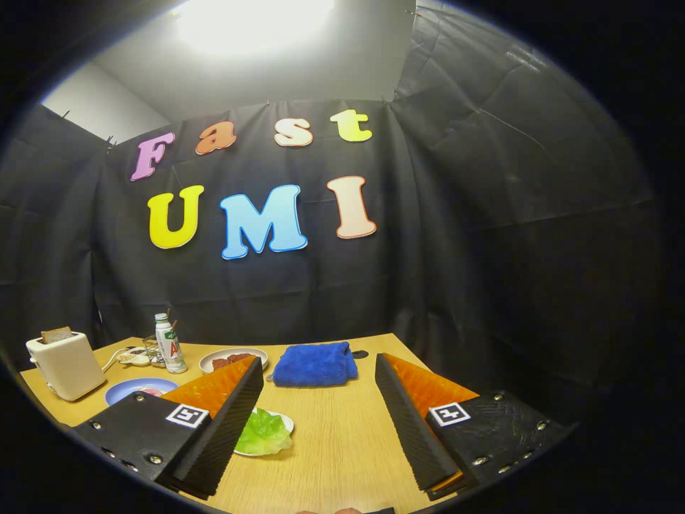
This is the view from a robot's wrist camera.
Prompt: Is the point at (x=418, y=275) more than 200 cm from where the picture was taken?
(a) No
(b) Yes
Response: a

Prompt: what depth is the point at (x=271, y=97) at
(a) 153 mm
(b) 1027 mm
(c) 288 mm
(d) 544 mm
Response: b

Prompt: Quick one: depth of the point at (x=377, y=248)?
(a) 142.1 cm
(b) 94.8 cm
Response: b

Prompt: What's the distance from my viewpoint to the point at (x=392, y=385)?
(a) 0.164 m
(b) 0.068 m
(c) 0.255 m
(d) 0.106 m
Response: d

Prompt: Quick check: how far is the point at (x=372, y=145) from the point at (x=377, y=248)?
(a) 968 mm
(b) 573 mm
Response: b

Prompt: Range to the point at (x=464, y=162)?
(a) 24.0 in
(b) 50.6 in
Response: a

